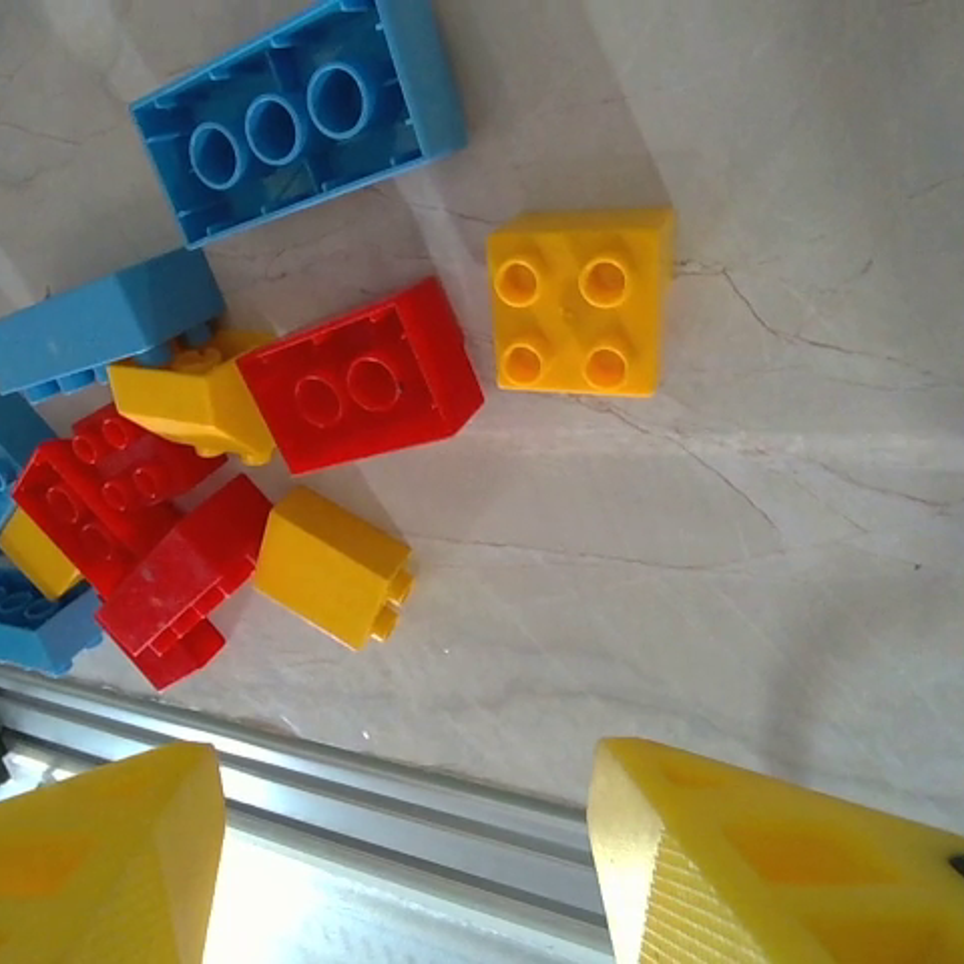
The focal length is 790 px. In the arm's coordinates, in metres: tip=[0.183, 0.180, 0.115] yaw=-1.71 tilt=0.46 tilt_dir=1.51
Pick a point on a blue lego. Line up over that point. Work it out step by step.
Blue lego: at (340, 99)
Going straight down, the gripper lands at: (610, 435)
Error right in the picture ≈ -0.055 m
Error up in the picture ≈ 0.069 m
Picture right, in the arm's axes = (cos(yaw), sin(yaw)) = (cos(-1.71), sin(-1.71)) = (-0.139, -0.990)
Picture up, in the arm's axes = (-sin(yaw), cos(yaw)) = (0.990, -0.139)
Move = error right * picture right + error up * picture up = -0.055 * (-0.139, -0.990) + 0.069 * (0.990, -0.139) = (0.076, 0.045) m
Target = tip + move = (0.183, 0.180) + (0.076, 0.045) = (0.259, 0.225) m
Distance to move = sqrt(0.076^2 + 0.045^2) = 0.088 m
Lined up already (within 0.02 m)? 0.088 >= 0.02, so no
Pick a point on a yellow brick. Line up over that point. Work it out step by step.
Yellow brick: at (195, 402)
Going straight down, the gripper lands at: (610, 435)
Error right in the picture ≈ -0.091 m
Error up in the picture ≈ 0.004 m
Picture right, in the arm's axes = (cos(yaw), sin(yaw)) = (cos(-1.71), sin(-1.71)) = (-0.139, -0.990)
Picture up, in the arm's axes = (-sin(yaw), cos(yaw)) = (0.990, -0.139)
Move = error right * picture right + error up * picture up = -0.091 * (-0.139, -0.990) + 0.004 * (0.990, -0.139) = (0.017, 0.090) m
Target = tip + move = (0.183, 0.180) + (0.017, 0.090) = (0.200, 0.270) m
Distance to move = sqrt(0.017^2 + 0.090^2) = 0.092 m
Lined up already (within 0.02 m)? 0.092 >= 0.02, so no
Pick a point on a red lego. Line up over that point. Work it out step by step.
Red lego: at (366, 382)
Going straight down, the gripper lands at: (610, 435)
Error right in the picture ≈ -0.051 m
Error up in the picture ≈ 0.012 m
Picture right, in the arm's axes = (cos(yaw), sin(yaw)) = (cos(-1.71), sin(-1.71)) = (-0.139, -0.990)
Picture up, in the arm's axes = (-sin(yaw), cos(yaw)) = (0.990, -0.139)
Move = error right * picture right + error up * picture up = -0.051 * (-0.139, -0.990) + 0.012 * (0.990, -0.139) = (0.019, 0.049) m
Target = tip + move = (0.183, 0.180) + (0.019, 0.049) = (0.202, 0.229) m
Distance to move = sqrt(0.019^2 + 0.049^2) = 0.053 m
Lined up already (within 0.02 m)? 0.053 >= 0.02, so no
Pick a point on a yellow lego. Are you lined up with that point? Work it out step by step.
Yellow lego: at (330, 567)
Going straight down, the gripper lands at: (610, 435)
Error right in the picture ≈ -0.068 m
Error up in the picture ≈ -0.047 m
Picture right, in the arm's axes = (cos(yaw), sin(yaw)) = (cos(-1.71), sin(-1.71)) = (-0.139, -0.990)
Picture up, in the arm's axes = (-sin(yaw), cos(yaw)) = (0.990, -0.139)
Move = error right * picture right + error up * picture up = -0.068 * (-0.139, -0.990) + (-0.047) * (0.990, -0.139) = (-0.037, 0.074) m
Target = tip + move = (0.183, 0.180) + (-0.037, 0.074) = (0.146, 0.254) m
Distance to move = sqrt((-0.037)^2 + 0.074^2) = 0.083 m
Lined up (within 0.02 m)? 0.083 >= 0.02, so no
